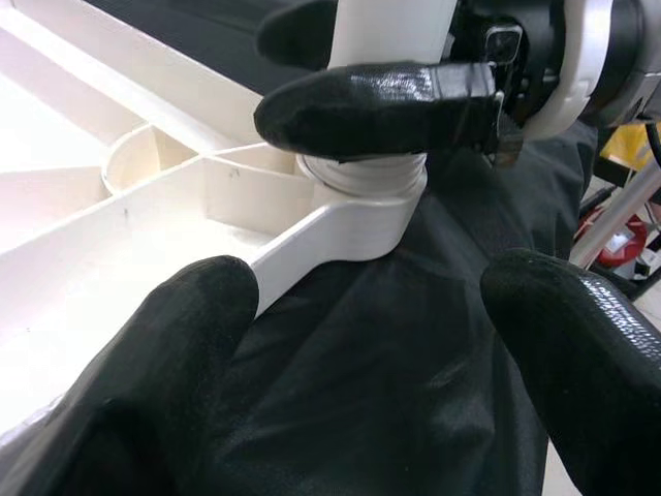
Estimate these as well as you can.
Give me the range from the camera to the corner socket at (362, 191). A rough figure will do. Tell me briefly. 15 cm from the camera.
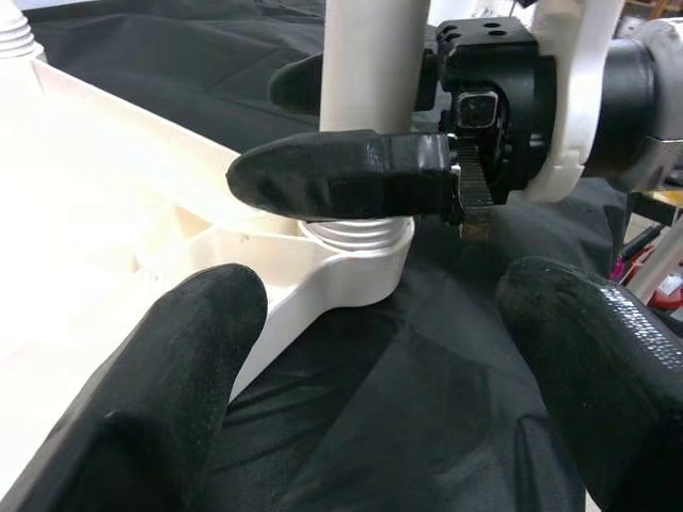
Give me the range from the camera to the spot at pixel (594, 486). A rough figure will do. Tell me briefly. 7 cm from the camera.
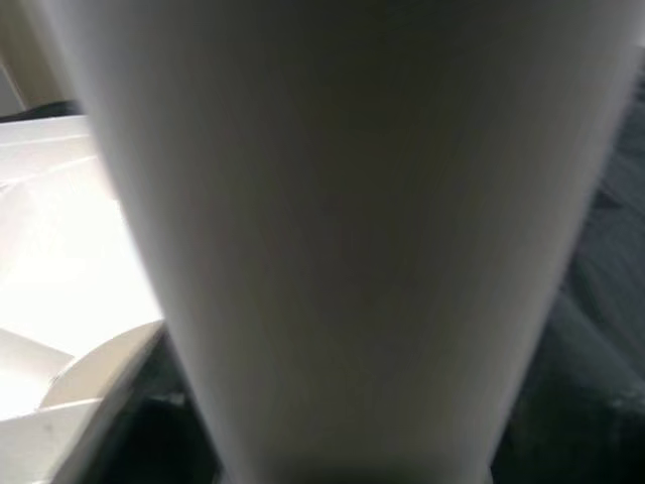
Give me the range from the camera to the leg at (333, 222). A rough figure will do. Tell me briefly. 5 cm from the camera.
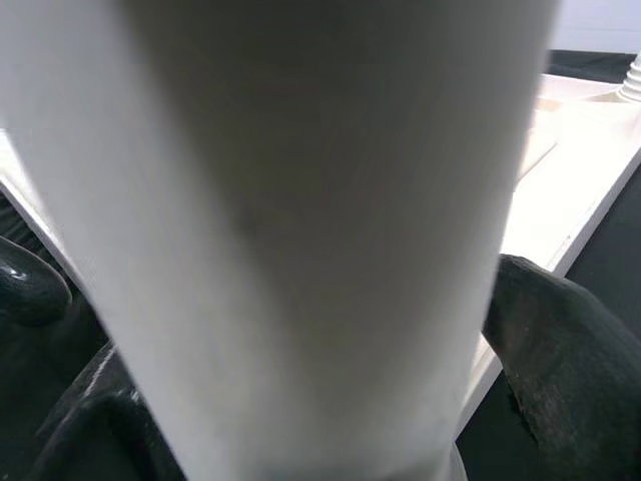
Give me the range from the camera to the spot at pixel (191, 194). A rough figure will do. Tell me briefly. 5 cm from the camera.
